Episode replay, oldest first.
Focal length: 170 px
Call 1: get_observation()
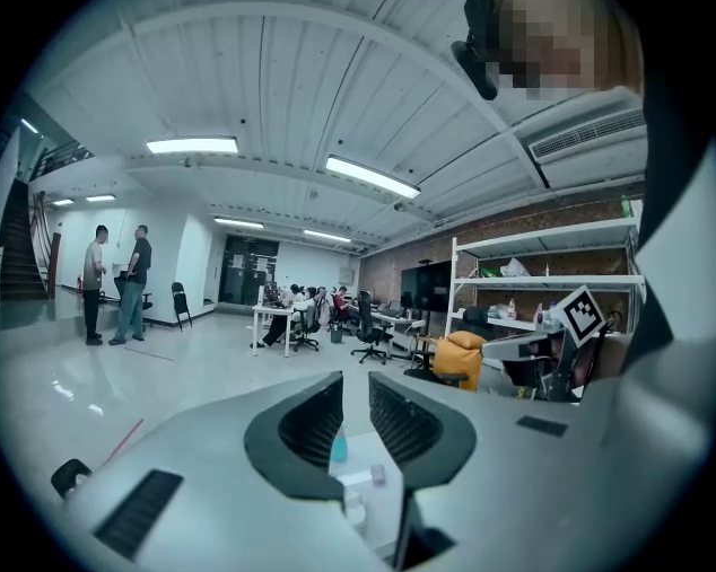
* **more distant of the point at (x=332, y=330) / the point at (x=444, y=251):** the point at (x=332, y=330)
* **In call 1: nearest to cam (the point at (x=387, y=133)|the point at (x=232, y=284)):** the point at (x=387, y=133)
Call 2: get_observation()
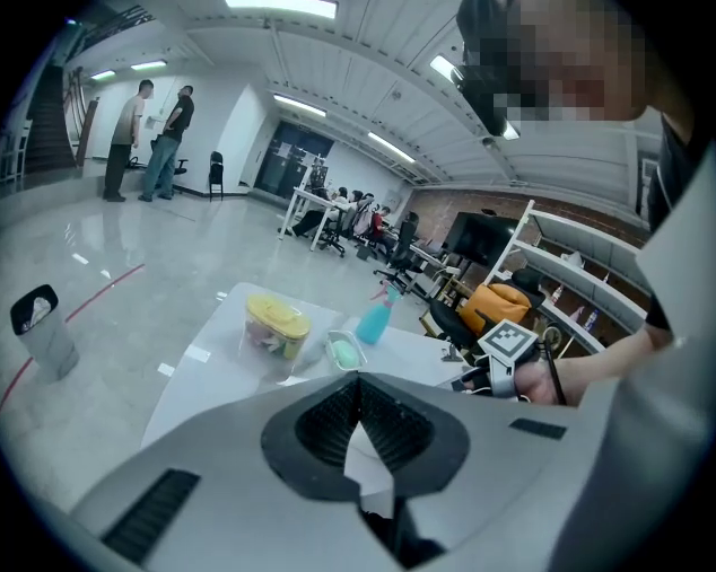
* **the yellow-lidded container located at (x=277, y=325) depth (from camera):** 1.0 feet
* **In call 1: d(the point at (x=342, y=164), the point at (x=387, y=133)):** 2.0 feet
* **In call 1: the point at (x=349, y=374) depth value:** 7.2 feet
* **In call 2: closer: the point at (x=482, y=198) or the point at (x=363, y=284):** the point at (x=363, y=284)
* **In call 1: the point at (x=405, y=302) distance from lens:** 9.8 feet
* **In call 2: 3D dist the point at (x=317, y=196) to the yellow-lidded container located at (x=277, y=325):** 7.4 feet
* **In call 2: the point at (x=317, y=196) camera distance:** 6.9 feet
